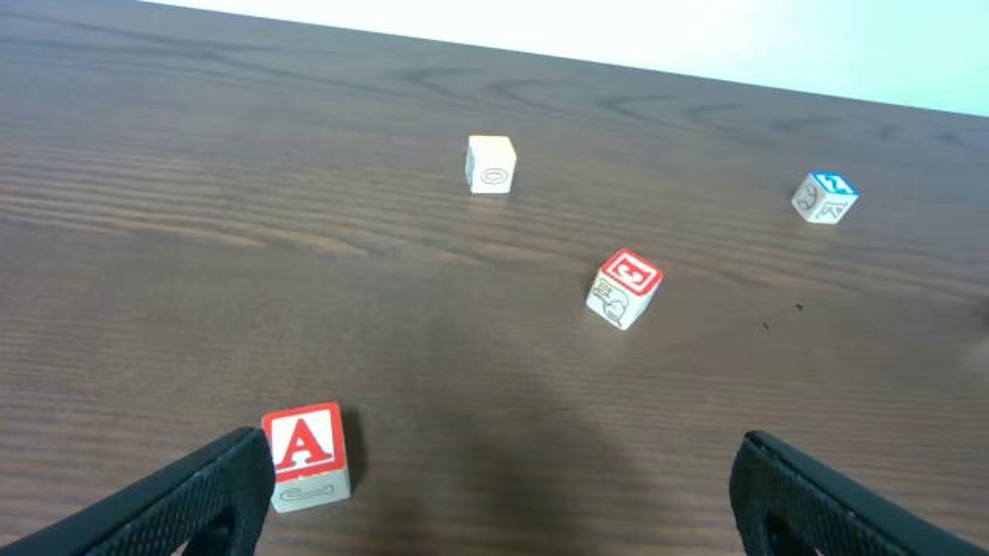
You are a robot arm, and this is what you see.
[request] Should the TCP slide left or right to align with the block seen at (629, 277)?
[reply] right
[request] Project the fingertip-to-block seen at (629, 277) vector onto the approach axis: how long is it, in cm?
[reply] about 19.0 centimetres
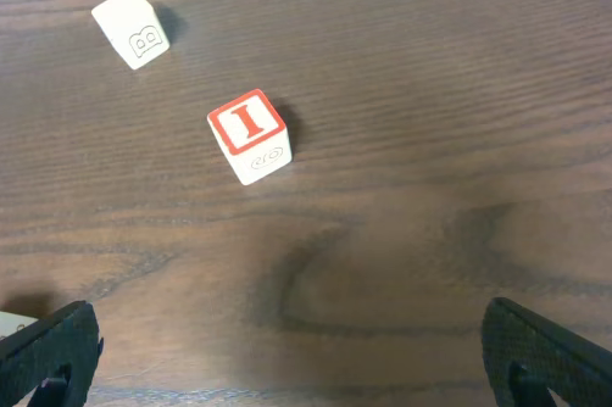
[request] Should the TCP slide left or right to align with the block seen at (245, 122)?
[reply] left
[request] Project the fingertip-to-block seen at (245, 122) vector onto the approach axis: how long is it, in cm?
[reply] about 11.3 centimetres
